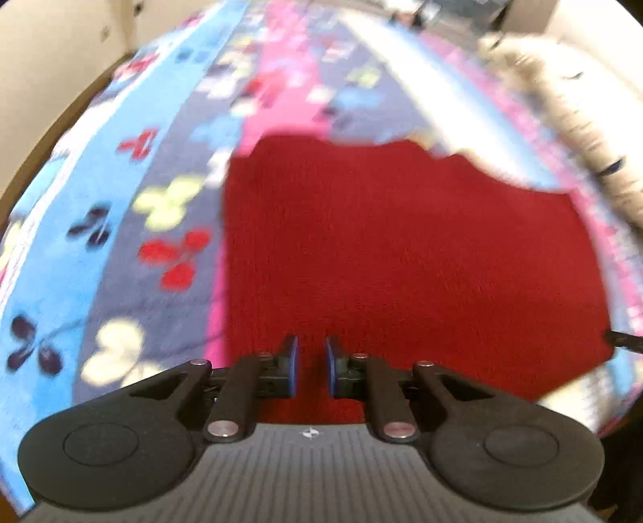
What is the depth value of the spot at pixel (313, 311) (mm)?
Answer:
around 216 mm
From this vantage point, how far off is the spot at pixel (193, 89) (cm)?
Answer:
around 39.4 cm
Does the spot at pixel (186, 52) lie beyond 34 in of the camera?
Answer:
no
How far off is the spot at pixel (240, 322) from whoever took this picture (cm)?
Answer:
around 20.9 cm
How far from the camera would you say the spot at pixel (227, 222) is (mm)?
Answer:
around 255 mm
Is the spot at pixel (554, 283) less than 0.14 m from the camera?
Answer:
no
